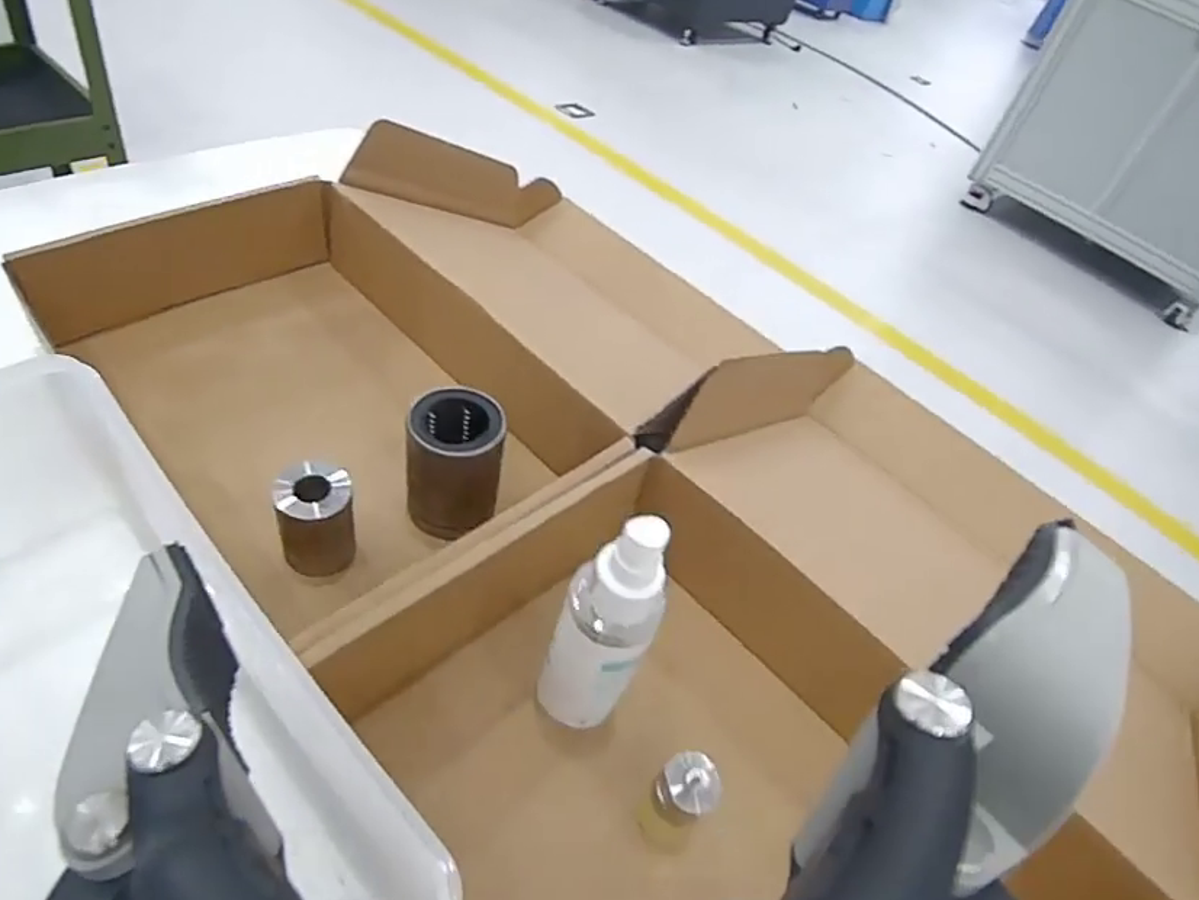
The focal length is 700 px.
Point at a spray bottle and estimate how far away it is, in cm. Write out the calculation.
Pixel: (603, 633)
Opposite edges: (562, 605), (655, 636)
Apparent size = sqrt((655 - 562)^2 + (636 - 605)^2) = 98 px
Real size ≈ 3.9 cm
Depth = focal length * real size / apparent size = 700 * 3.9 / 98 = 27.9 cm
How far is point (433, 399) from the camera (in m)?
0.363
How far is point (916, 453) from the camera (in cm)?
49.3
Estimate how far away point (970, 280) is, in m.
2.103
